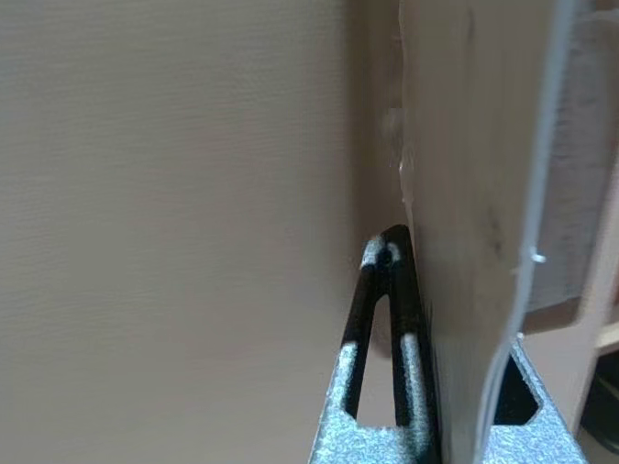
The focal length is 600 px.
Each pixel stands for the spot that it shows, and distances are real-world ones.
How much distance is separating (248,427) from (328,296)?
5.8 centimetres

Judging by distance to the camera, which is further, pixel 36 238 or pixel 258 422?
pixel 258 422

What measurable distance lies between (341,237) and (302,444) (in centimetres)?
8.7

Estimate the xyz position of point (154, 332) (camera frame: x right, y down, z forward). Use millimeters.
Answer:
(-44, 29, 170)

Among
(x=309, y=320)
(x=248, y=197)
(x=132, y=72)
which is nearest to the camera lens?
(x=132, y=72)

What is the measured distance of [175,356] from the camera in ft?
0.577

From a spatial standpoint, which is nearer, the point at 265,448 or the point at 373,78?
the point at 373,78

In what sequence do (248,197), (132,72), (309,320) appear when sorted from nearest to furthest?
(132,72), (248,197), (309,320)

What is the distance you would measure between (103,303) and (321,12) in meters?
0.093

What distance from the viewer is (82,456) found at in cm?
18.9

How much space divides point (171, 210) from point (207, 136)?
2.2 centimetres

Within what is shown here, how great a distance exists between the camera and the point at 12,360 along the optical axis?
0.164 meters

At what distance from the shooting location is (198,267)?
0.162 metres

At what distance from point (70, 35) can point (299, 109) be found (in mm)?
51

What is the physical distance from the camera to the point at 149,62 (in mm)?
133

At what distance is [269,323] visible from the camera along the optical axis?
177 millimetres

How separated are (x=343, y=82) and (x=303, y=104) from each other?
0.011m

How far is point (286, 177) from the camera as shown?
0.154m

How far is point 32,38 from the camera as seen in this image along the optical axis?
0.126 m

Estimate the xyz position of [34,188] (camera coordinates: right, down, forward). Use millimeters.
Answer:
(-62, -9, 141)

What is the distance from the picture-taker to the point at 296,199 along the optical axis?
0.519 feet

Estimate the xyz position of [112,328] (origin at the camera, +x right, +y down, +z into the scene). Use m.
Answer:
(-0.054, 0.027, 0.166)

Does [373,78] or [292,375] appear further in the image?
[292,375]
